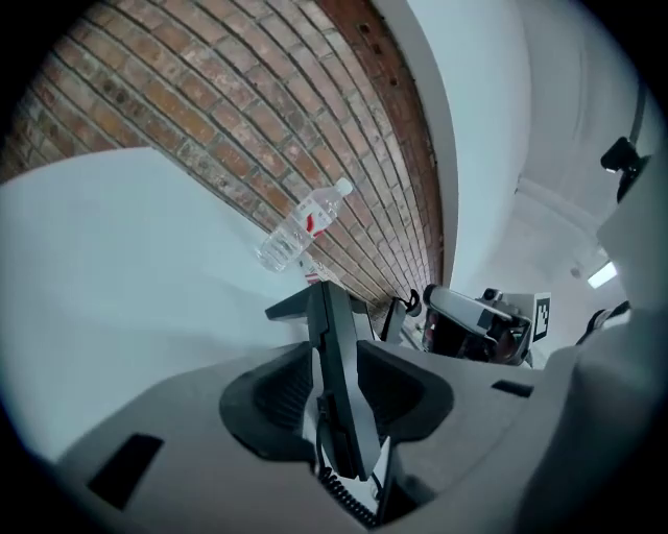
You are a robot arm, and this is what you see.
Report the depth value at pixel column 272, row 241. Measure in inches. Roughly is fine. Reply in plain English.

Its depth is about 11 inches.

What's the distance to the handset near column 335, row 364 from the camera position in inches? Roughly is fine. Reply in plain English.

5 inches or so.

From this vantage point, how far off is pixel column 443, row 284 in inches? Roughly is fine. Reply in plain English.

I'd estimate 63 inches.

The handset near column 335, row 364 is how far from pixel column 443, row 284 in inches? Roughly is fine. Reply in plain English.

I'd say 76 inches.

